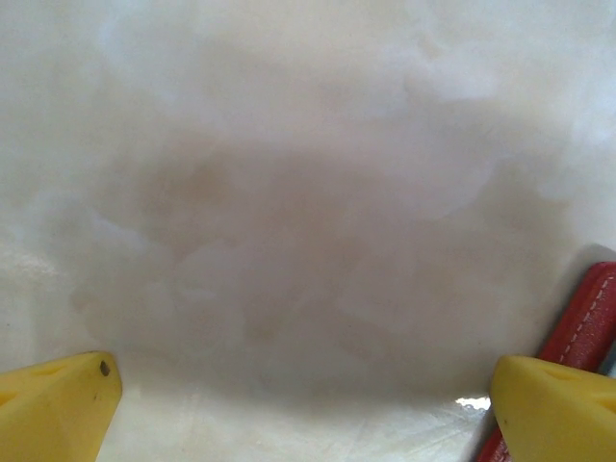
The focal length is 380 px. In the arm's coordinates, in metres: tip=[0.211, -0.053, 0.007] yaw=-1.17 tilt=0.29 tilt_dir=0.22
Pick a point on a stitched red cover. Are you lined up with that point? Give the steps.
Stitched red cover: pixel (580, 341)
Going straight down, the gripper lands at: (304, 371)
Error right in the image: about 0.067 m
Error up in the image: about 0.009 m
Image right, in the arm's axes = (cos(yaw), sin(yaw)) = (cos(-1.17), sin(-1.17)) = (0.390, -0.921)
Image up, in the arm's axes = (-sin(yaw), cos(yaw)) = (0.921, 0.390)
Move = error right * image right + error up * image up = 0.067 * (0.390, -0.921) + 0.009 * (0.921, 0.390) = (0.034, -0.058) m
New position = tip + move = (0.211, -0.053) + (0.034, -0.058) = (0.245, -0.111) m
Length of the move = sqrt(0.034^2 + (-0.058)^2) = 0.067 m
Lined up (within 0.02 m)? 0.067 >= 0.02, so no
